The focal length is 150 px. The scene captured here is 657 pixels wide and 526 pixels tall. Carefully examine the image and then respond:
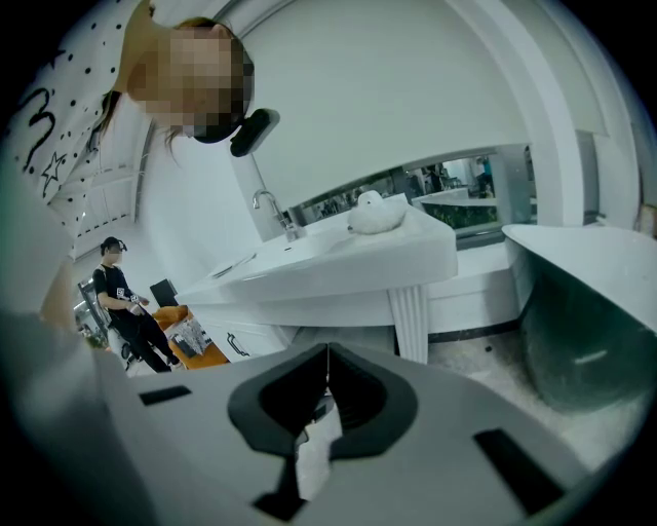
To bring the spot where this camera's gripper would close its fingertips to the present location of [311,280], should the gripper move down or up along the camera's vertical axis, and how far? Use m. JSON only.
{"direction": "up", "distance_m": 0.031}

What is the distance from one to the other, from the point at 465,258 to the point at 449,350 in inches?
21.11

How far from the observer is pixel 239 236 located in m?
0.909

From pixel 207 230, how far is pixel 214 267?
0.357 metres

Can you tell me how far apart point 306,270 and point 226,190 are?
38.03 inches

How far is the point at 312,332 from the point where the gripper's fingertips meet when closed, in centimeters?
34.4

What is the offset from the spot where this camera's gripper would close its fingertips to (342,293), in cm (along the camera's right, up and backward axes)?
(2.2, 1.7, -7.6)

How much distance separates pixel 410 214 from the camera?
29.3cm

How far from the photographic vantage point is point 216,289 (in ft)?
1.013

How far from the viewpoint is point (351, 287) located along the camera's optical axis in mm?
174

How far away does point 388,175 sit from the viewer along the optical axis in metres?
0.708

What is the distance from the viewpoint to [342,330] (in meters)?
0.388

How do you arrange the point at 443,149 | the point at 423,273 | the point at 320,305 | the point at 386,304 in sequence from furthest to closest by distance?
the point at 443,149 → the point at 320,305 → the point at 386,304 → the point at 423,273

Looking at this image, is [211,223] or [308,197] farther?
[211,223]

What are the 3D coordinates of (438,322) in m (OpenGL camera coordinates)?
(0.576, -0.310, -0.690)

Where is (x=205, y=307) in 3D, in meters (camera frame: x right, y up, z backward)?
(-0.465, -0.165, -0.475)

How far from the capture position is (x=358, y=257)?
0.513 ft

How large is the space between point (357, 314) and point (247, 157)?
1.110 metres

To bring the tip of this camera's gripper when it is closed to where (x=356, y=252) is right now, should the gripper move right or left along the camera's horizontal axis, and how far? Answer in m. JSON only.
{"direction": "right", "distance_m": 0.034}

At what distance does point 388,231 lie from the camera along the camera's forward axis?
0.302m

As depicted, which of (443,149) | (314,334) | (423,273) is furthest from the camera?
(443,149)

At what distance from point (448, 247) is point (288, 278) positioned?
0.616 ft

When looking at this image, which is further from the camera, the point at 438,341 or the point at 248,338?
the point at 438,341

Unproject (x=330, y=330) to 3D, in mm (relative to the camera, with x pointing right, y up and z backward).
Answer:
(0, -183, -404)

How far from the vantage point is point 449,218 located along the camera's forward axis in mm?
1183

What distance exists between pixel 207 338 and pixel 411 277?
124.8 centimetres
